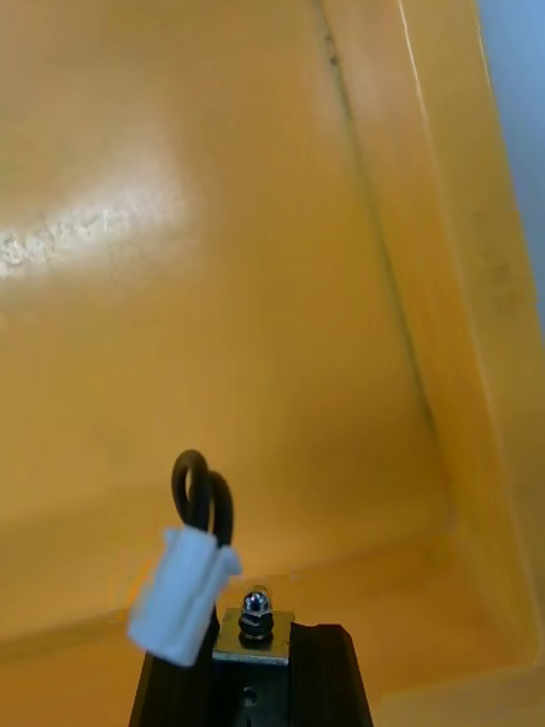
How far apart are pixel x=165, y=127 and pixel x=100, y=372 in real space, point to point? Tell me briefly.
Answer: Looks like 8.8 cm.
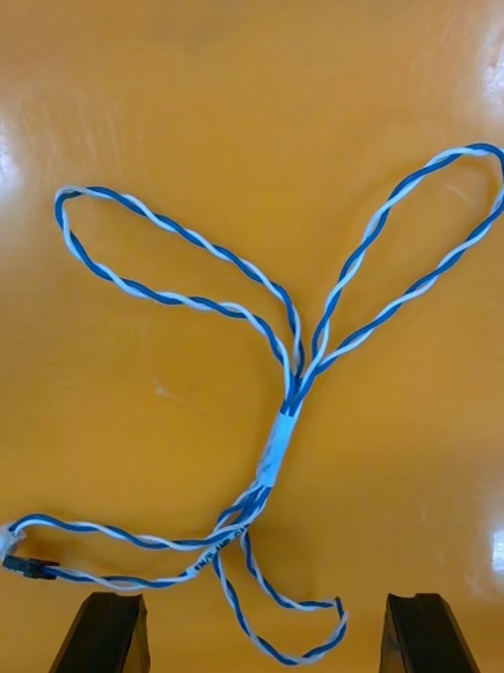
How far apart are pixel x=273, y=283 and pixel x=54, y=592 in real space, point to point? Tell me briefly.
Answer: Looks like 10.2 cm.
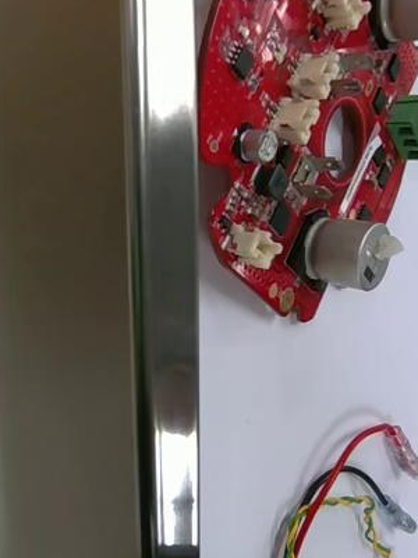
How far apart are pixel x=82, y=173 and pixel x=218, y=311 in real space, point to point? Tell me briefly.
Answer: Looks like 5.7 cm.
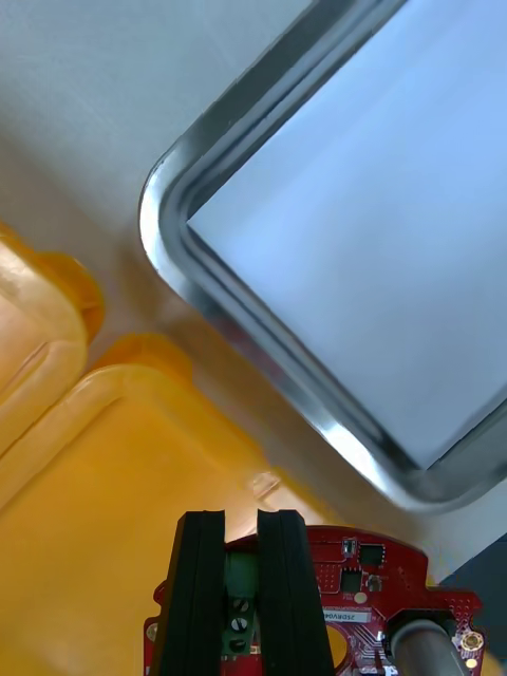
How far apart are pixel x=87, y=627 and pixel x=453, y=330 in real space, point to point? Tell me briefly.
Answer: Looks like 31.0 cm.
